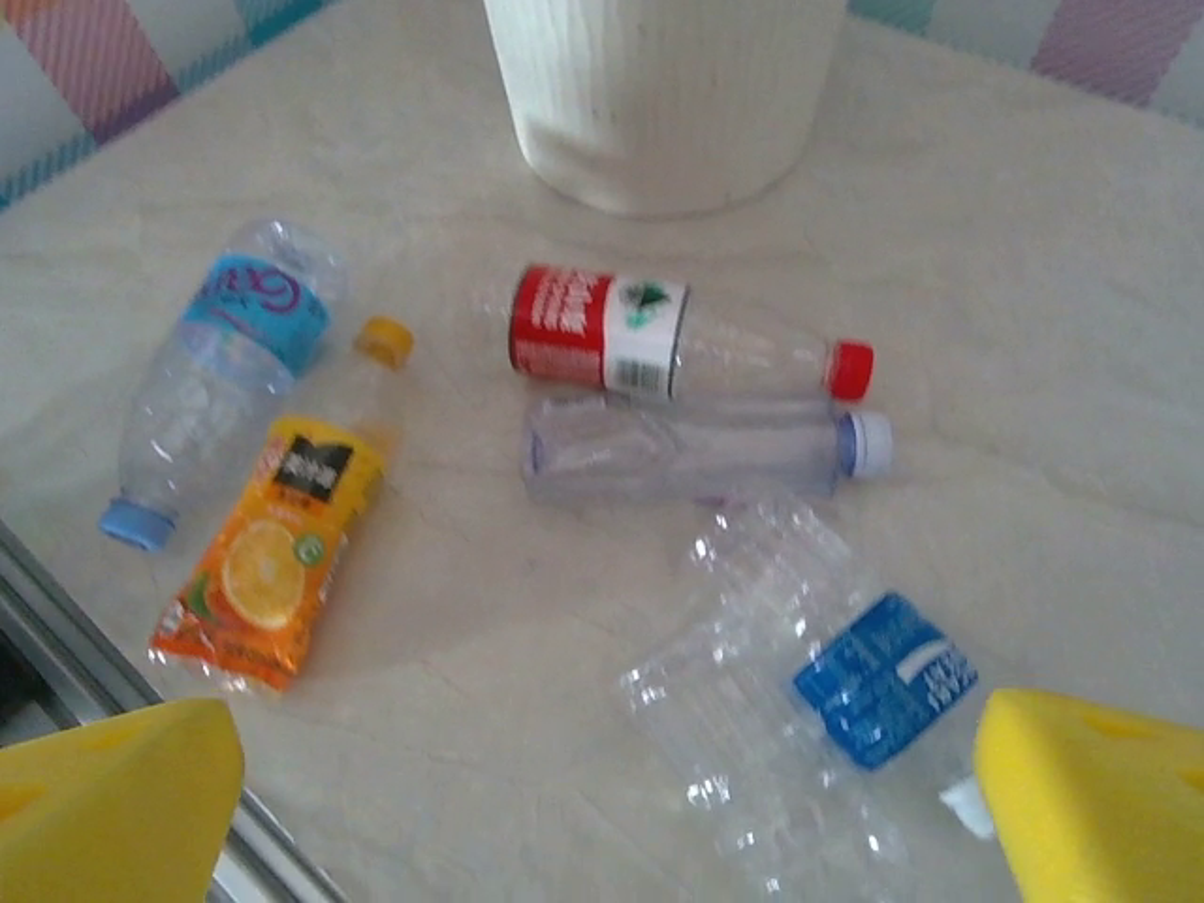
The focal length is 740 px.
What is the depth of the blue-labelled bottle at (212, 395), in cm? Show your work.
Physical size ≈ 20.4 cm
Edges: (120, 539), (313, 239)
Size in the image = √((313 − 120)² + (539 − 239)²) = 357 px
Depth = focal length × physical size ÷ size in the image = 740 × 20.4 ÷ 357 = 42.3 cm
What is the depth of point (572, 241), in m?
0.501
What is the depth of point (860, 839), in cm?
30.9
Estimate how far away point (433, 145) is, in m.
0.563
